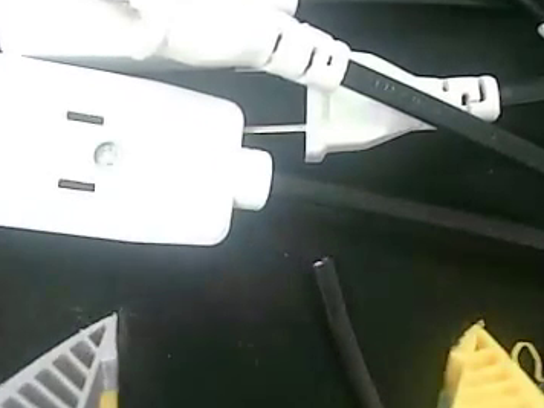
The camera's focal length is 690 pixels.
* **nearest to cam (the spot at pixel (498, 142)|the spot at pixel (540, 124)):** The spot at pixel (498, 142)
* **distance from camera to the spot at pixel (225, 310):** 15 cm
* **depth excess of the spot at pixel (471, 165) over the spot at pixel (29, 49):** 4 cm
